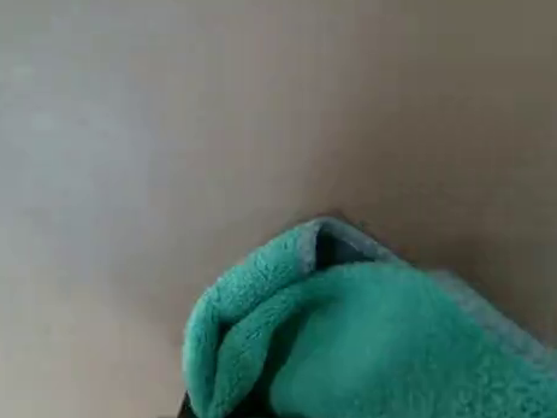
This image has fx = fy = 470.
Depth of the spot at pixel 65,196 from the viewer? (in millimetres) 155 mm
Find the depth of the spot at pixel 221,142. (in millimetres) 134 mm
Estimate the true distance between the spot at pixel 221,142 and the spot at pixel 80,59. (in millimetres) 48 mm
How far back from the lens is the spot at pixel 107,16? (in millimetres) 126 mm
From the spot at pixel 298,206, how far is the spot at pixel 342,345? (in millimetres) 42 mm
